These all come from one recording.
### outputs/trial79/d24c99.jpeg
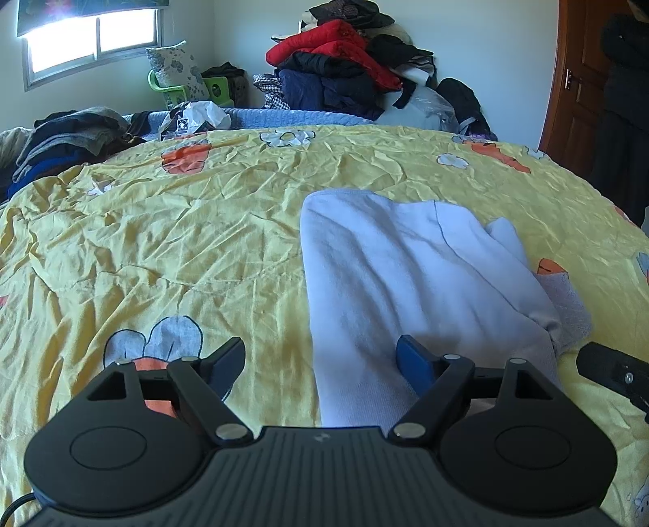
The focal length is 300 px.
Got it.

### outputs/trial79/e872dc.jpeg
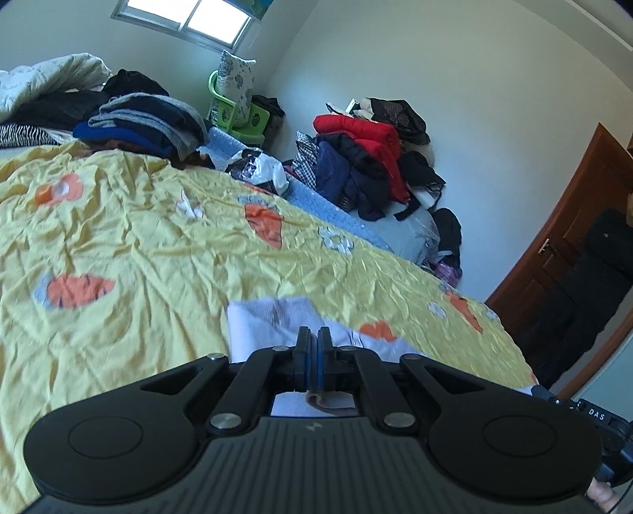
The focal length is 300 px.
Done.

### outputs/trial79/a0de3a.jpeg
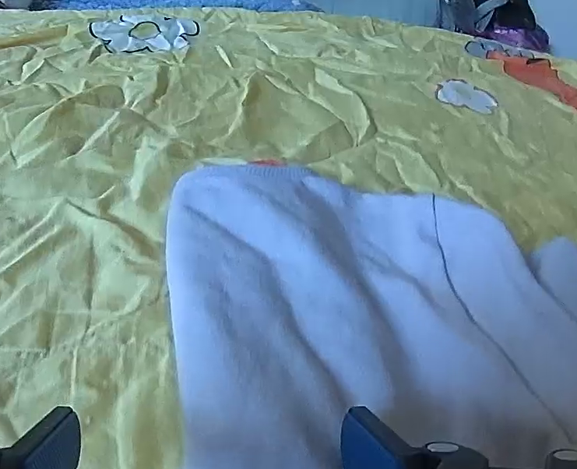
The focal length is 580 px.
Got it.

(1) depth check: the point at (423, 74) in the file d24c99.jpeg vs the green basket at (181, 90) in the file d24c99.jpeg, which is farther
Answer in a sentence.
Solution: The more distant is the green basket at (181, 90) in the file d24c99.jpeg.
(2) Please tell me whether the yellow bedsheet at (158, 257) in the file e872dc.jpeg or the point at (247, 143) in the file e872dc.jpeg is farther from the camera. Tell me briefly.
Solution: Probably the point at (247, 143) in the file e872dc.jpeg.
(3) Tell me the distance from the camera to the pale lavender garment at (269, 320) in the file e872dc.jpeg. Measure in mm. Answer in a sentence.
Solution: It's about 332 mm away.
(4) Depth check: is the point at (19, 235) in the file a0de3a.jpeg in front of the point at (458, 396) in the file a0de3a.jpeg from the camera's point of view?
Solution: No
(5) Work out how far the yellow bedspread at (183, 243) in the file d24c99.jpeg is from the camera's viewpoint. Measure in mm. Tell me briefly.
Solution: Estimated at 259 mm.
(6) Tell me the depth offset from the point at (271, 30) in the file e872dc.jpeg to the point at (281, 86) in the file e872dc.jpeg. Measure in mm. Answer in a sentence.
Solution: It's 405 mm farther away.
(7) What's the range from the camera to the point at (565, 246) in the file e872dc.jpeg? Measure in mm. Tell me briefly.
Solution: Around 1637 mm.
